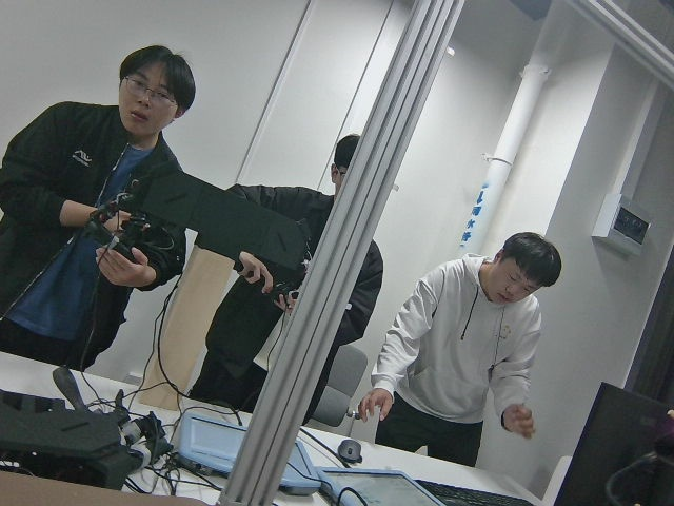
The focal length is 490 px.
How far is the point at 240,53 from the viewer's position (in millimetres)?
2397

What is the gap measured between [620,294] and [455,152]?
1207mm

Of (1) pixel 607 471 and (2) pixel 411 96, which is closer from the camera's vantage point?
(2) pixel 411 96

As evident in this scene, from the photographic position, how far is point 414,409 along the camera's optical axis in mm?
1794

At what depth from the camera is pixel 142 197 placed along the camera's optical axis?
3.742 ft

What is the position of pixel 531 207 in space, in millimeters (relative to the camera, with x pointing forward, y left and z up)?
(2538, -1003, 253)

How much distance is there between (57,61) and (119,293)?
1240 mm

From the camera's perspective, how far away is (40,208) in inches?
51.19

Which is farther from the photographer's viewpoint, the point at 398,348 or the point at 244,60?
the point at 244,60

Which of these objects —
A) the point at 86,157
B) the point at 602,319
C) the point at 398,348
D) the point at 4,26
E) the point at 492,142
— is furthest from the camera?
the point at 492,142

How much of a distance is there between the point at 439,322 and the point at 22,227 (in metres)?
1.297

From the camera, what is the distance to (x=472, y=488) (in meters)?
1.426

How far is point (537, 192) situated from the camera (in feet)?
8.334

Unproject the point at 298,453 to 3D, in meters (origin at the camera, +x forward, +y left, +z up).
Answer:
(1.136, 0.090, -0.458)

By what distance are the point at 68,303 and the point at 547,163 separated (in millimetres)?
2280

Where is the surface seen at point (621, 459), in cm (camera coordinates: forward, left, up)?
(103.7, -60.5, -43.2)

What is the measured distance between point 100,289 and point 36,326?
19.0cm

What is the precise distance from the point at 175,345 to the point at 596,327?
2.292 m

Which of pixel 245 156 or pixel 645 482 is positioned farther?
pixel 245 156

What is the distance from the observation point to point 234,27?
237.5 cm

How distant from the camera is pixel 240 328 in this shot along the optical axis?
1447 mm

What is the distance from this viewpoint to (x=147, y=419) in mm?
944

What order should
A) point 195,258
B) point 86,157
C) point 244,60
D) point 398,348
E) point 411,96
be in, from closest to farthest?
1. point 411,96
2. point 195,258
3. point 86,157
4. point 398,348
5. point 244,60
